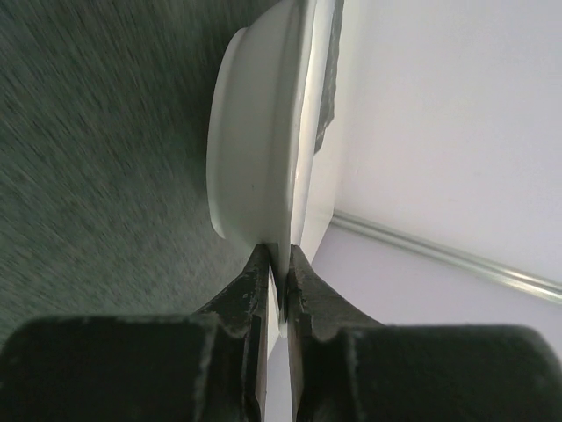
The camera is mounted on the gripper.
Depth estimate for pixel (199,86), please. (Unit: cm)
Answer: About 17.0 cm.
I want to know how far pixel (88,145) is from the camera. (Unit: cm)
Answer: About 12.1 cm.
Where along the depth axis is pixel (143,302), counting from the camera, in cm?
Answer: About 18.4 cm.
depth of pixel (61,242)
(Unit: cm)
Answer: About 12.3 cm.
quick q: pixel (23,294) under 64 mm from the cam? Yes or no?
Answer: No.
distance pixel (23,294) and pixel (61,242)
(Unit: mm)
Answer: About 20 mm.
